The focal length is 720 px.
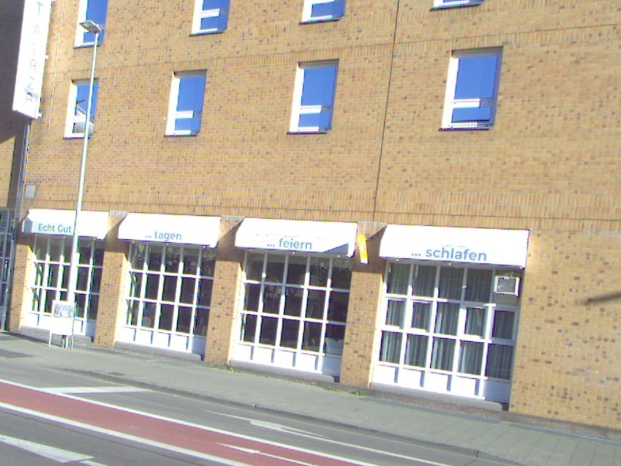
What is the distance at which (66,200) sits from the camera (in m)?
21.8

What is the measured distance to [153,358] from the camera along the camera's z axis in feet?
63.7

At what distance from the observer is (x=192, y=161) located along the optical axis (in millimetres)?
20217

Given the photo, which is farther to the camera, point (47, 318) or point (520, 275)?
point (47, 318)

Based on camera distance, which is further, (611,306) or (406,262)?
(406,262)

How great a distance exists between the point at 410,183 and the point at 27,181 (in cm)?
1238

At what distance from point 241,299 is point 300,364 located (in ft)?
7.80

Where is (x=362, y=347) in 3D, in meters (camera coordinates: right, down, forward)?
(1.21, 2.64, 17.54)

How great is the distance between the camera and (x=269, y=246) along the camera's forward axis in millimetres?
18455

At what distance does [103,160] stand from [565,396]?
45.8 ft

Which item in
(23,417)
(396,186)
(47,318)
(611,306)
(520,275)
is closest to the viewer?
(23,417)

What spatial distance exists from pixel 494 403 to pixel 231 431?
26.0ft

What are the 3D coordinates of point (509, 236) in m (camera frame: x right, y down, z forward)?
(4.23, 0.13, 16.59)

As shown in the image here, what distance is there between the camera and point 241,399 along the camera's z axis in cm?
1371

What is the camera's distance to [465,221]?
17.1 m

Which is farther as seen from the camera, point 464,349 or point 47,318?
point 47,318

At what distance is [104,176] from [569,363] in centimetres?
1345

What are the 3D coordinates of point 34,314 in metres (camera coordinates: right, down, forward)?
(-8.84, 2.46, 22.05)

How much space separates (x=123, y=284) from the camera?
67.8ft

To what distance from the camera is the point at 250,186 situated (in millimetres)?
19385

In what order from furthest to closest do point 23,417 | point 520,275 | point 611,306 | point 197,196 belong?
1. point 197,196
2. point 520,275
3. point 611,306
4. point 23,417

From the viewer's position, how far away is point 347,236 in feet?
58.4

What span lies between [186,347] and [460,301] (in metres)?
7.44
